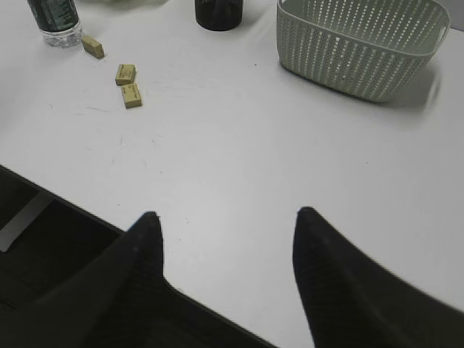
- Image-frame direction for moving the basket at pixel x=363, y=48 into line with the gripper: left or right?
- Left.
- The basket at pixel x=363, y=48 stays where it is. Does the small yellowish eraser at pixel x=126, y=70 need to be moved left or right to reach it?
- Right.
- which way does the basket at pixel x=363, y=48 need to move to get to the tan eraser at pixel x=131, y=94? left or right?
- Left.
- moving the gripper 60 centimeters forward: do the fingertips end up short of the small yellowish eraser at pixel x=126, y=70?
- No.
